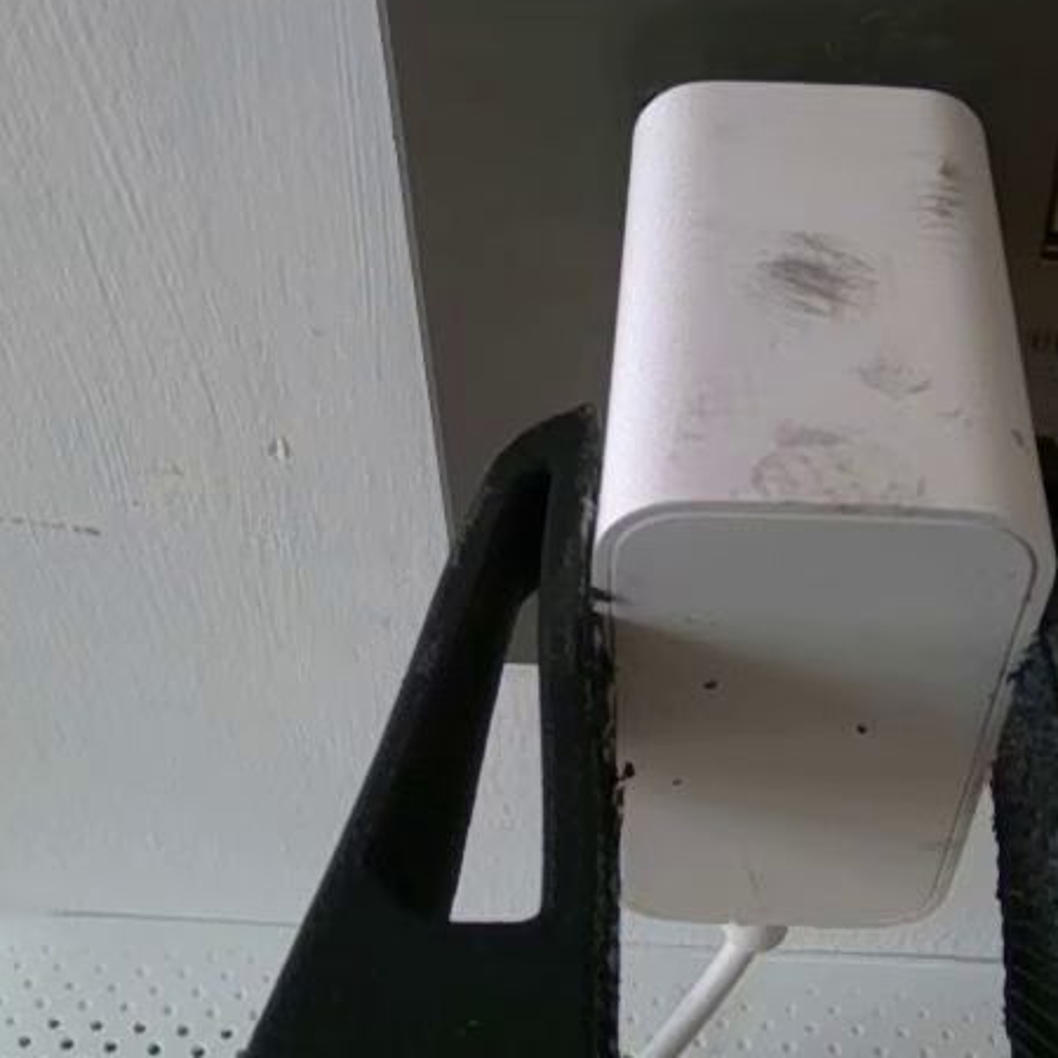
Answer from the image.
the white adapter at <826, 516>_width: 3 cm.
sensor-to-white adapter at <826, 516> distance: 10 cm.
